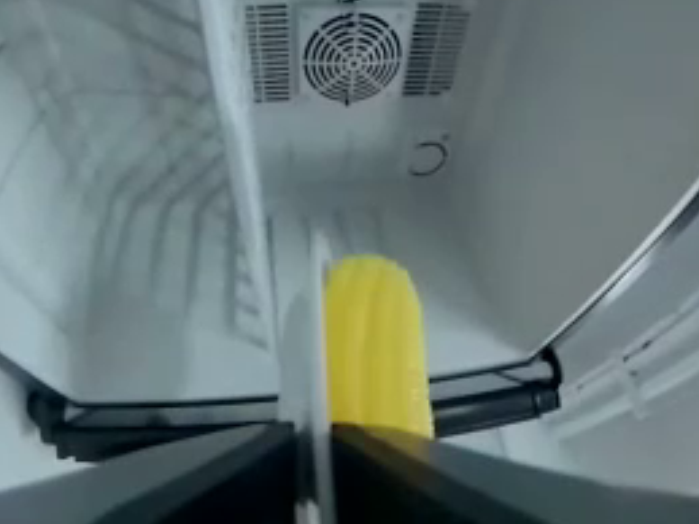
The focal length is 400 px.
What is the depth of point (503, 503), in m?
0.06
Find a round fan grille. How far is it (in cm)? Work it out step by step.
Pixel: (354, 52)
Edge pixels: (309, 77), (396, 34)
Size in pixels = √((396 − 309)² + (77 − 34)²) = 97 px
Real size ≈ 7.8 cm
Distance from the camera = focal length × real size ÷ size in pixels = 400 × 7.8 ÷ 97 = 32.2 cm
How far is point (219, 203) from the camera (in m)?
0.43
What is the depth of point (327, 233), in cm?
41.7
